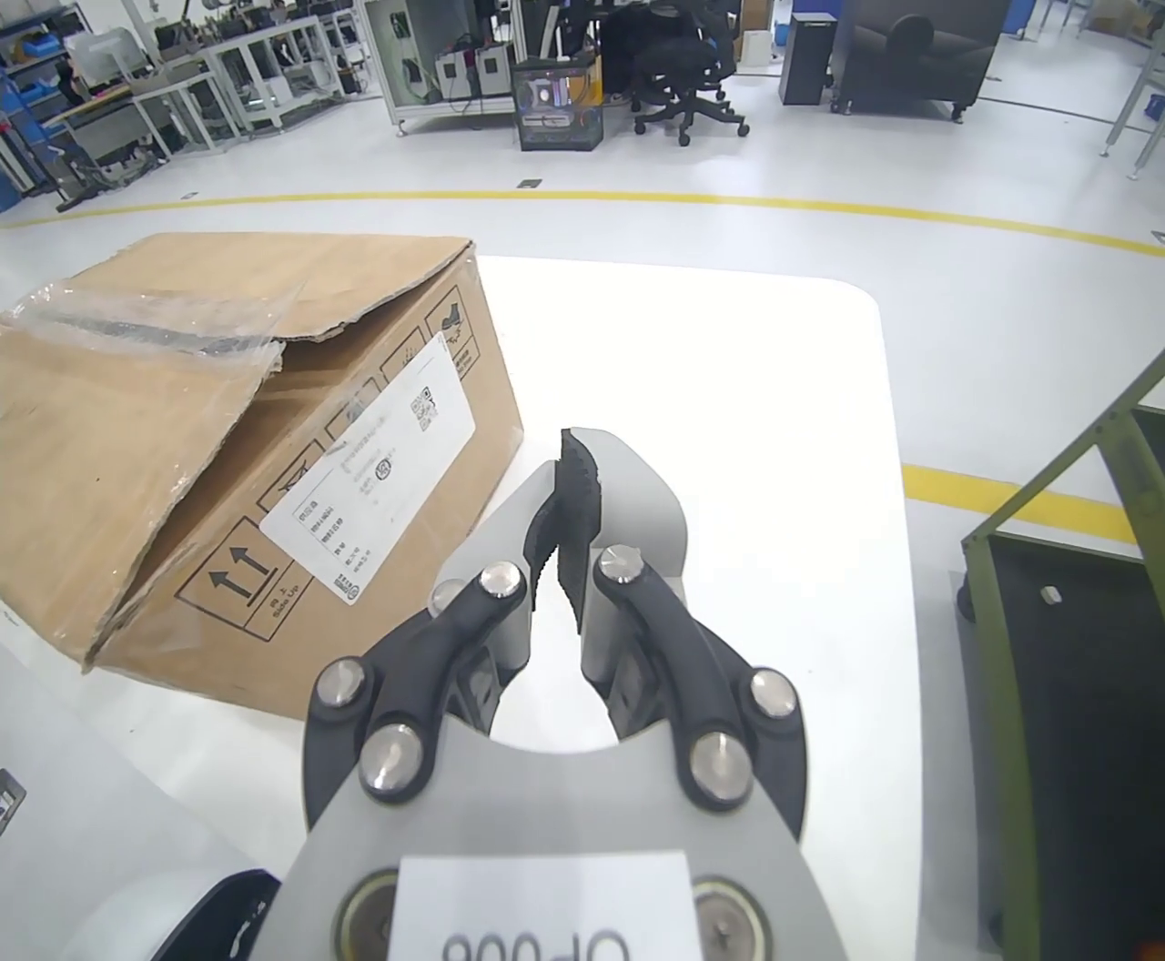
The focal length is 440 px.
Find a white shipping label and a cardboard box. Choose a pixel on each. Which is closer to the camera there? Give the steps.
White shipping label: at (341, 519), depth ≈ 19.9 cm
Cardboard box: at (151, 455), depth ≈ 15.4 cm
Comparison: 15.4 < 19.9
Answer: cardboard box
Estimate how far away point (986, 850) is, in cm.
57.6
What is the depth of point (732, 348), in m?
0.397
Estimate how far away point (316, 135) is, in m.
3.430
